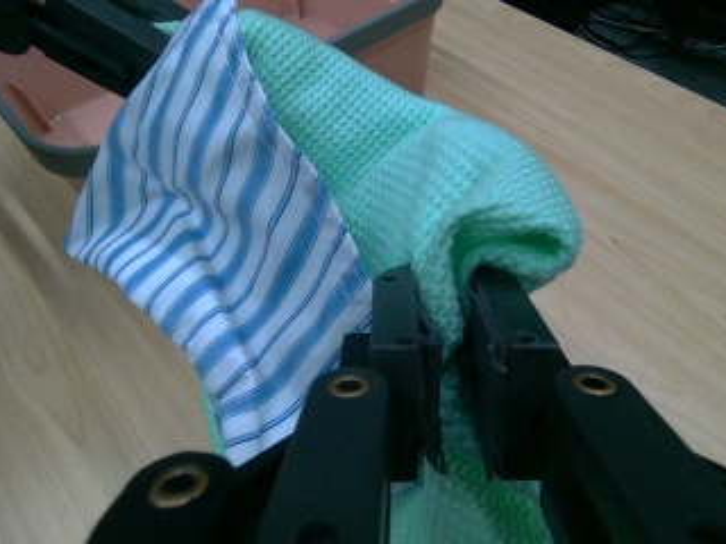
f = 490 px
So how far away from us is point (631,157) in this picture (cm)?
34.0 cm or so.

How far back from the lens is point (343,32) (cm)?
Estimated at 27.8 cm.

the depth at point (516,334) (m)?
I'd say 0.072 m.

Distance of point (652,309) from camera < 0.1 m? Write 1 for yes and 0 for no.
0

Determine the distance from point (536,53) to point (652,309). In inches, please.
Estimated: 10.3 in.

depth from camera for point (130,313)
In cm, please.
That's 28.4 cm.

